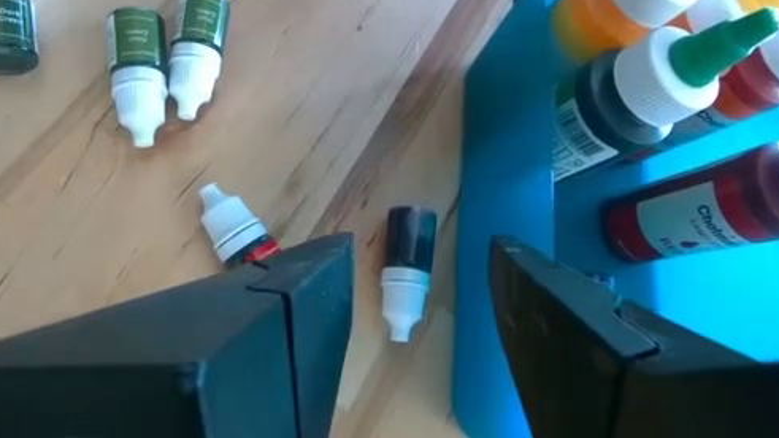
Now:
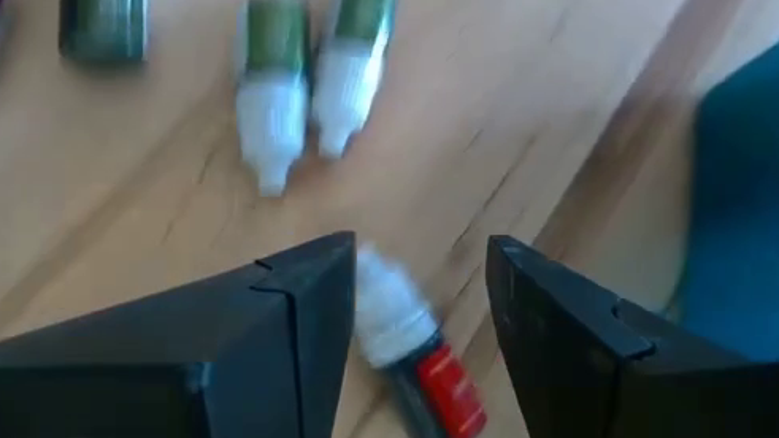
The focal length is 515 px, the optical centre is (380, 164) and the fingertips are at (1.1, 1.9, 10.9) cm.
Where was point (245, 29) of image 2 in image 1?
[113, 33]
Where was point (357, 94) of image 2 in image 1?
[202, 76]
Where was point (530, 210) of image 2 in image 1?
[344, 153]
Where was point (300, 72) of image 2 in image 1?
[158, 62]
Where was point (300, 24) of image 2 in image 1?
[156, 29]
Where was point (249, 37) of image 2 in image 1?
[117, 39]
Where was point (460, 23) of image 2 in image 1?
[283, 25]
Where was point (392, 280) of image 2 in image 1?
[233, 202]
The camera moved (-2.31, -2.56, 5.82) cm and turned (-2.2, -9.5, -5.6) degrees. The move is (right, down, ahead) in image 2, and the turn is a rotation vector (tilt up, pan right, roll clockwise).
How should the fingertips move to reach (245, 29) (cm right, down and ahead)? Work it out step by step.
Same point in image 1: (113, 33)
Lens distortion: small
Corrected for the turn = (113, 33) rotated by (2.2, 9.5, 5.6) degrees = (225, 1)
Shift in y = 1 − 29 = -28 px
Pixels from centre = 1 − 164 = -163 px
Depth = (focal length × move down − pixels from centre × move ahead) ÷ shift = (515 × (-2.56) − (-163) × 5.82) ÷ (-28) = (-1318.4 − (-948.66)) ÷ (-28) = -369.74 ÷ (-28) = 13.2 cm
Right of the camera = (x − centre x) × depth ÷ focal length = (245 − 380) × 13.2 ÷ 515 = -3.5 cm
Down from the camera = (y − centre y) × depth ÷ focal length = (29 − 164) × 13.2 ÷ 515 = -3.5 cm
Offset = (right, down, depth) − fingertips = (-3.5, -3.5, 13.2) − (1.1, 1.9, 10.9) = (-4.6, -5.4, 2.3) cm
Between the fingers? no
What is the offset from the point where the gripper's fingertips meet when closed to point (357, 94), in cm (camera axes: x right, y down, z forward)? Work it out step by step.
Same point in image 1: (202, 76)
Lens distortion: small
Corrected for the turn = (202, 76) rotated by (2.2, 9.5, 5.6) degrees = (302, 47)
Shift in x = 302 − 357 = -55 px
Pixels from centre = 302 − 380 = -78 px
Depth = (focal length × move right − pixels from centre × move ahead) ÷ shift = (515 × (-2.31) − (-78) × 5.82) ÷ (-55) = (-1189.65 − (-453.96)) ÷ (-55) = -735.69 ÷ (-55) = 13.4 cm
Right of the camera = (x − centre x) × depth ÷ focal length = (357 − 380) × 13.4 ÷ 515 = -0.6 cm
Down from the camera = (y − centre y) × depth ÷ focal length = (94 − 164) × 13.4 ÷ 515 = -1.8 cm
Offset = (right, down, depth) − fingertips = (-0.6, -1.8, 13.4) − (1.1, 1.9, 10.9) = (-1.7, -3.7, 2.5) cm
Between the fingers? no
